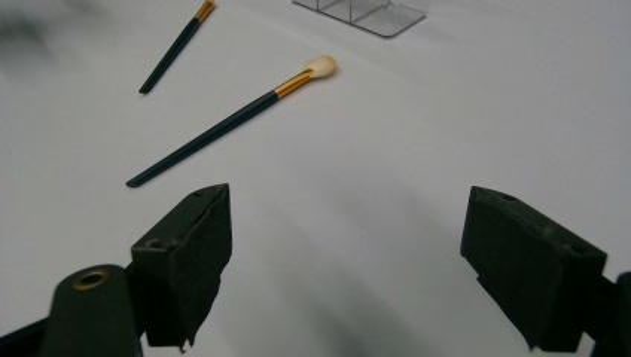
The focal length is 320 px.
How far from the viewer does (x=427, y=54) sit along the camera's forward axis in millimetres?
247

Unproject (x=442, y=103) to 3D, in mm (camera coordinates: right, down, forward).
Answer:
(82, -49, 208)

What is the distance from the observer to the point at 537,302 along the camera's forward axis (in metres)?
0.070

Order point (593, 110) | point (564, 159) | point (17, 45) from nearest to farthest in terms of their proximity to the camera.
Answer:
point (564, 159) → point (593, 110) → point (17, 45)

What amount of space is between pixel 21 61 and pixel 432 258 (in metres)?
0.388

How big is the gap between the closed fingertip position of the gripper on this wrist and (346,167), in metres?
0.071

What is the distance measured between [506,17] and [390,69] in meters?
0.128

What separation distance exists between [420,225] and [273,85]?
5.84 inches

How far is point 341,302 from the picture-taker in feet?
0.443

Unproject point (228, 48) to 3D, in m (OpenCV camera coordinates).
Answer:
(-0.075, -0.113, 0.280)

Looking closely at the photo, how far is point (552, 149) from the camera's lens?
17.6 cm

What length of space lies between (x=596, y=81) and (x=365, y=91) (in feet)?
0.489

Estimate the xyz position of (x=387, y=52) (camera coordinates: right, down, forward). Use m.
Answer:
(0.057, -0.098, 0.252)

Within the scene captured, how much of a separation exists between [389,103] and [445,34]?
0.333 ft

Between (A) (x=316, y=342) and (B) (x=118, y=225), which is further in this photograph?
(B) (x=118, y=225)

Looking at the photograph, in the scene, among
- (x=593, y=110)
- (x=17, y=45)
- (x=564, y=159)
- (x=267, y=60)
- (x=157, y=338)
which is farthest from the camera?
(x=17, y=45)

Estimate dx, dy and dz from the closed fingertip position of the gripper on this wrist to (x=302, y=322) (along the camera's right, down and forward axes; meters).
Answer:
(-0.014, 0.052, 0.019)

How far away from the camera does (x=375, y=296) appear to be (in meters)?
0.135

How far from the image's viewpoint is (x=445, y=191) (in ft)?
0.542

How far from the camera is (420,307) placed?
0.429 feet

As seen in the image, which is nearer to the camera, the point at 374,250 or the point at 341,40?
the point at 374,250

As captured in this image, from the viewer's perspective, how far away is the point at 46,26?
0.345 meters

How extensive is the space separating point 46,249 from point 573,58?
34.9 centimetres

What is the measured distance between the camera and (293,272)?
0.476 feet

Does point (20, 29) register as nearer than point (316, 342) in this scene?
No

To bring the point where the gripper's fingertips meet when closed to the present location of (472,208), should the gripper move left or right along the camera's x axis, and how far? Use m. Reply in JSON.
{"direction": "right", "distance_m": 0.036}

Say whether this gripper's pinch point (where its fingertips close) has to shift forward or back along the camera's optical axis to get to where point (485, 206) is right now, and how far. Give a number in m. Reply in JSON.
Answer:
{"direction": "back", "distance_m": 0.027}
